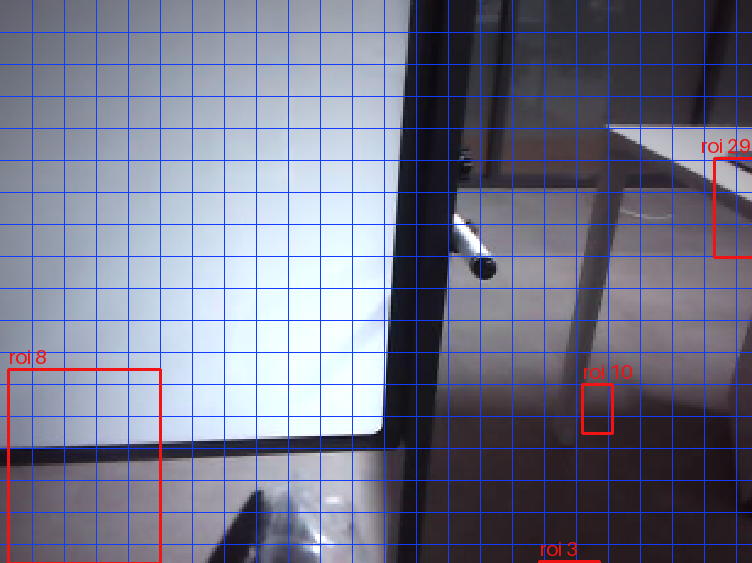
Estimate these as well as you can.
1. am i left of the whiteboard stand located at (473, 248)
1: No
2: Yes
2: Yes
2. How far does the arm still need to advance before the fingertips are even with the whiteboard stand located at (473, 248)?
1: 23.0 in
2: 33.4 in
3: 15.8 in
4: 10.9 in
4: 10.9 in
